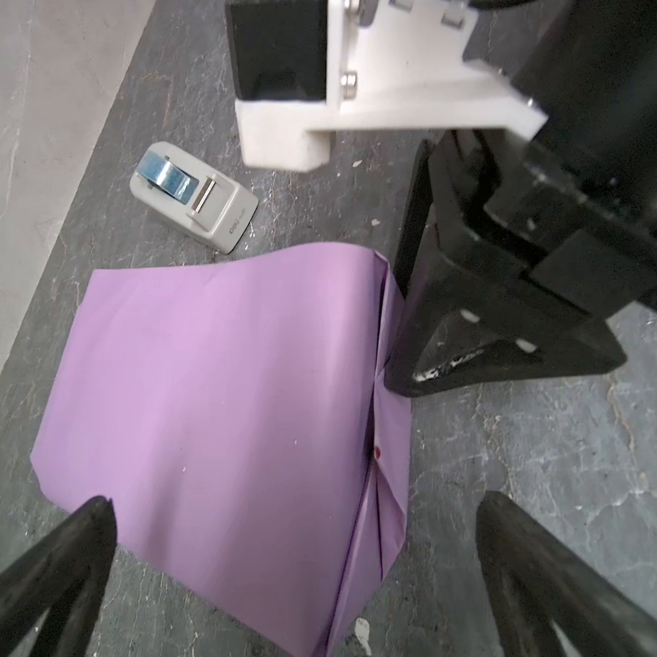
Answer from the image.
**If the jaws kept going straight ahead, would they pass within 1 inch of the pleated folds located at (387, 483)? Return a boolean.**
false

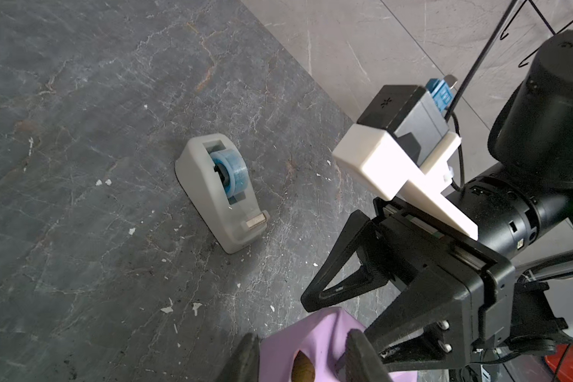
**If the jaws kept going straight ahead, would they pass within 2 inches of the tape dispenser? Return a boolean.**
false

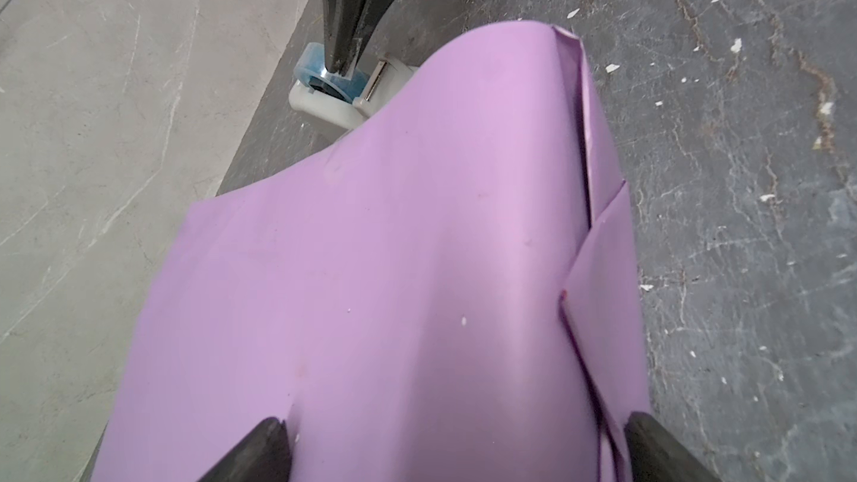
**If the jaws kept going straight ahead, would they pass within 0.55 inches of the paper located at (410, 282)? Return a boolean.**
false

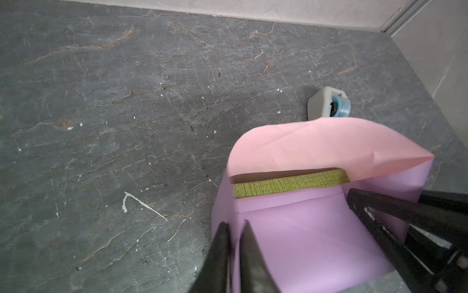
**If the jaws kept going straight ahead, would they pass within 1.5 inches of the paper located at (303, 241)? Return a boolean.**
false

